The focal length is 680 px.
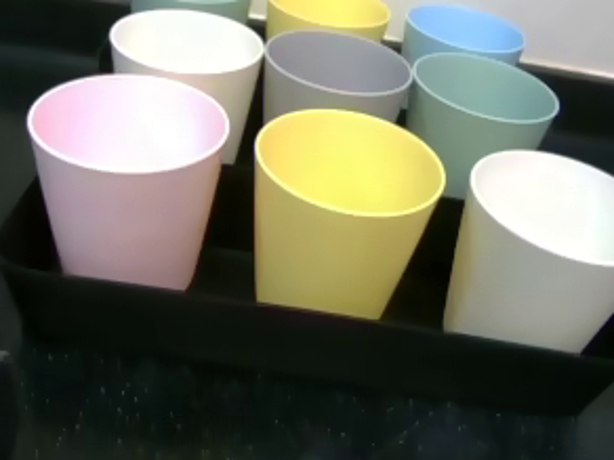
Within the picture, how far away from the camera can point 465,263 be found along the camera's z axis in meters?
0.28

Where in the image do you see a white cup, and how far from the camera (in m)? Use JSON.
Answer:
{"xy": [549, 251], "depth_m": 0.247}

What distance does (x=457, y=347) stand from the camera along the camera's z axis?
28.0cm

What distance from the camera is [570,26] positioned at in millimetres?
513

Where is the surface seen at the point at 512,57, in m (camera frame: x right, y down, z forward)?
(0.131, -0.110, 0.427)

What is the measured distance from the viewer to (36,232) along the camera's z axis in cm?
30.6

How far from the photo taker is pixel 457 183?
365 millimetres

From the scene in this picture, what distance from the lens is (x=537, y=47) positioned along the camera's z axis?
1.717ft

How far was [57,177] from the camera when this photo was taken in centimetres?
25.5

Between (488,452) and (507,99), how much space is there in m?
0.20

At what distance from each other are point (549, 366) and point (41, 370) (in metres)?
0.21

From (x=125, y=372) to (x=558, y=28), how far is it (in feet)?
1.36

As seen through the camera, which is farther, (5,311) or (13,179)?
(13,179)

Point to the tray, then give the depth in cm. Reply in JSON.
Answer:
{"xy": [280, 345], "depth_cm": 28.5}

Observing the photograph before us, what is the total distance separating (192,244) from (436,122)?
0.14 meters

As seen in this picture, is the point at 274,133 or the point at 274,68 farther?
the point at 274,68

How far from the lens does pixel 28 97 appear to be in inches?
17.78

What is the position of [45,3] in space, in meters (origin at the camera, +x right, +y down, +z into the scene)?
(-0.191, -0.166, 0.488)

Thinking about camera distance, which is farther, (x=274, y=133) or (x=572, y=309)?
(x=274, y=133)

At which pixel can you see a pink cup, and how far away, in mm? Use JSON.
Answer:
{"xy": [127, 175], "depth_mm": 248}

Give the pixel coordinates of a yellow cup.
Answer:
(341, 206)
